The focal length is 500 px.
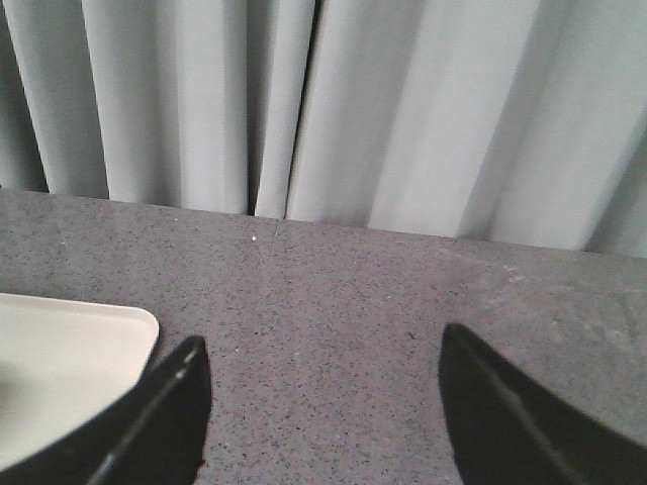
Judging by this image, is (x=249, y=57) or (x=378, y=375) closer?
(x=378, y=375)

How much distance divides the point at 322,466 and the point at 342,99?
39.0cm

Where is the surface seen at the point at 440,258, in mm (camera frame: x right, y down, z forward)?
(155, 35, 644)

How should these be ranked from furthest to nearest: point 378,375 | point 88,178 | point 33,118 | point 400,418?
point 88,178 > point 33,118 > point 378,375 > point 400,418

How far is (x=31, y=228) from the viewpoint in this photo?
609 mm

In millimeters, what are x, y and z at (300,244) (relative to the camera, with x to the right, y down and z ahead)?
(-25, 17, 639)

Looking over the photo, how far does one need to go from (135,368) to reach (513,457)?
0.437 metres

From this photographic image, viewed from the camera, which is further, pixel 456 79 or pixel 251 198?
pixel 251 198

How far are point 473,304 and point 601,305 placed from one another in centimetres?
15.7

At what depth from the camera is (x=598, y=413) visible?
1.543 feet

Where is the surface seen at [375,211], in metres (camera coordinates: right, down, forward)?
(0.080, -0.028, 0.719)

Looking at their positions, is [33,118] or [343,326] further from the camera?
[33,118]

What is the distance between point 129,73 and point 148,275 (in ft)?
0.781

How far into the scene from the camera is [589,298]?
60.6 cm

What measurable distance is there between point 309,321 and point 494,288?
0.236 meters

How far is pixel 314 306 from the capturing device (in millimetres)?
550

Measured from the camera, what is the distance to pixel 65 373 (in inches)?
17.49

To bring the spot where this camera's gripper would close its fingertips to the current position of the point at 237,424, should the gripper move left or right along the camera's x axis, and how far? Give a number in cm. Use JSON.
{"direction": "left", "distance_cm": 7.4}

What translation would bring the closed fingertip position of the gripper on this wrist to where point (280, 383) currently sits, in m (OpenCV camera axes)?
(-0.040, 0.110, 0.347)

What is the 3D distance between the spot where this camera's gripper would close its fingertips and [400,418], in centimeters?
36.3

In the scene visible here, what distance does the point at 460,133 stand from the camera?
611 millimetres

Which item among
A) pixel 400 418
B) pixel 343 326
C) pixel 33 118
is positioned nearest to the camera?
pixel 400 418

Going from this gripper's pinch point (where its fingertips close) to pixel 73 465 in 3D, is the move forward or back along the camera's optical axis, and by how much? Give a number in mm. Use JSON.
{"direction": "back", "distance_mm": 50}

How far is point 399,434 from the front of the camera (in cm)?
43.3

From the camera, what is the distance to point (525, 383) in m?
0.085

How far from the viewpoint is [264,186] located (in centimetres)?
65.5

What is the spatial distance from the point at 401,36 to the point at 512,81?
0.133 m
